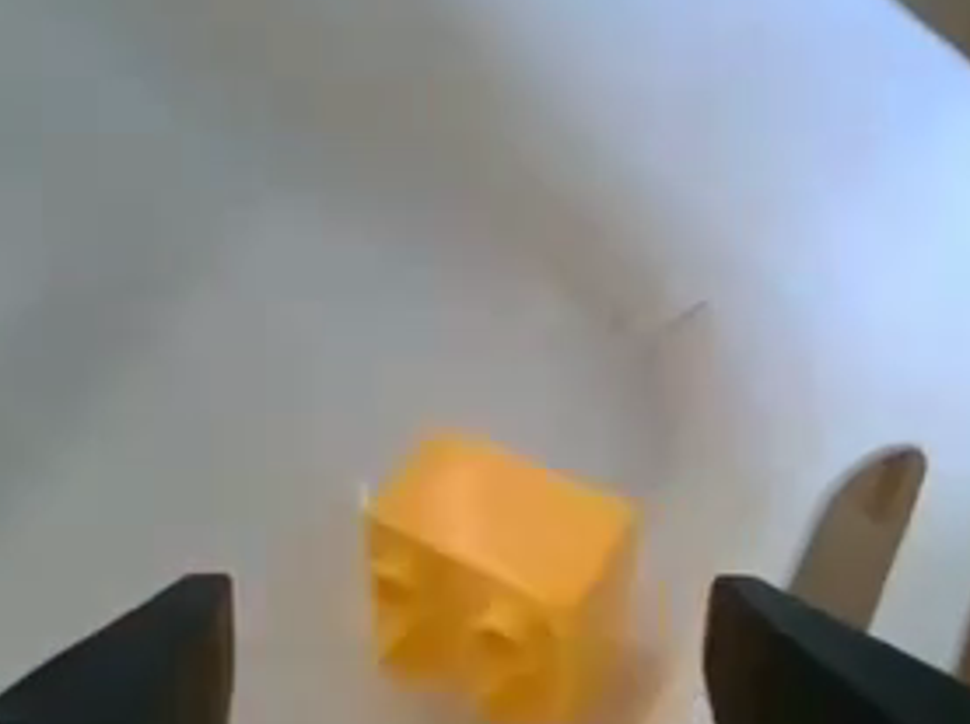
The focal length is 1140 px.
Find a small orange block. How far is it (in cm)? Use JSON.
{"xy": [499, 543], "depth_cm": 15.6}
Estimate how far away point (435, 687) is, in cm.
17.9
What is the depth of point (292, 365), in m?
0.188
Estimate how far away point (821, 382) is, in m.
0.170
